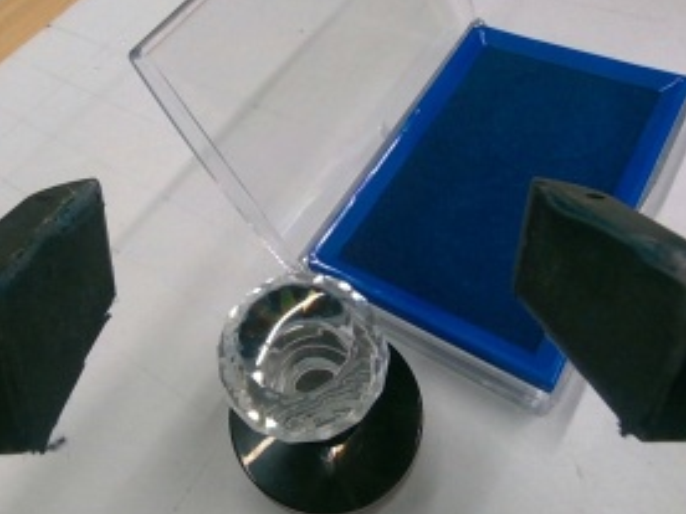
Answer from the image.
- Okay, point column 505, row 458 versus point column 252, row 237: which one's closer to the camera?
= point column 505, row 458
- Find the distance between point column 135, row 393 and the camera. Answer in cm.
= 17.4
- Looking at this photo, what's the depth of point column 21, row 269? Answer in cm.
= 6.8
- Where along the depth axis is point column 110, row 500, counting from the camera? Answer in cm.
= 15.7
- Could you estimate how far point column 585, row 408 is from the camera? Answer in cm.
= 16.4
